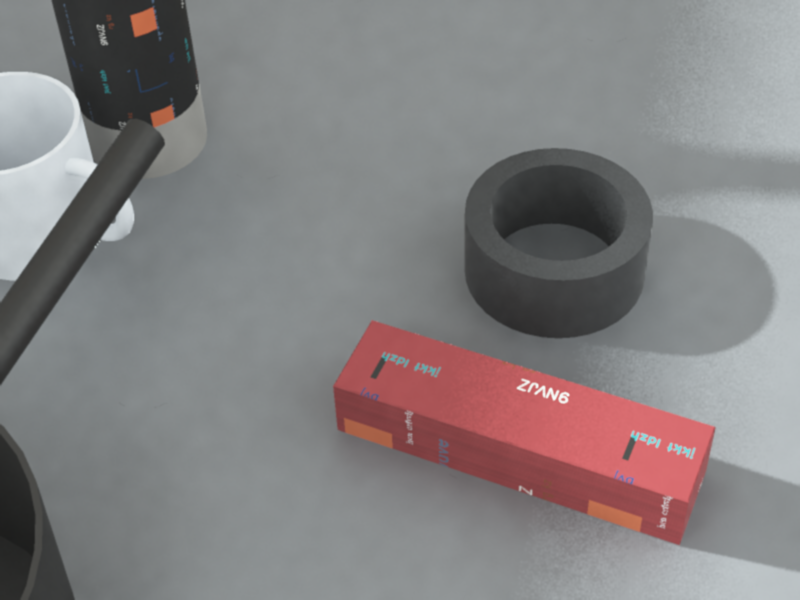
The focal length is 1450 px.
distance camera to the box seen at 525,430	719 mm
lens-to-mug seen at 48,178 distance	805 mm
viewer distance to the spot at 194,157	916 mm
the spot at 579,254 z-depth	852 mm
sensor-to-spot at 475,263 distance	807 mm
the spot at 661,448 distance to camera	709 mm
